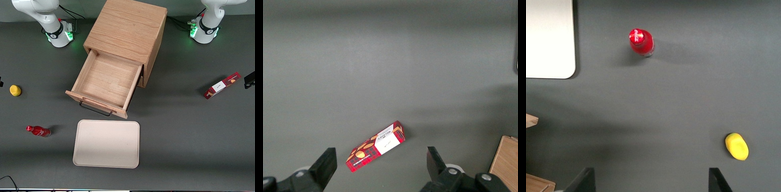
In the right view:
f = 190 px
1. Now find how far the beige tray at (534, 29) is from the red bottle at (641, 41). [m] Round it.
about 0.37 meters
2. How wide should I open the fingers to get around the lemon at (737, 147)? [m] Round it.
about 0.05 meters
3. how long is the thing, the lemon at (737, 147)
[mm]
about 84 millimeters
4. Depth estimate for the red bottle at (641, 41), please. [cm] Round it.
about 36 centimeters
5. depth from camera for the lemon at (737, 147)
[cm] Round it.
about 54 centimeters
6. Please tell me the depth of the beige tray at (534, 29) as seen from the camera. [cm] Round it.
about 53 centimeters
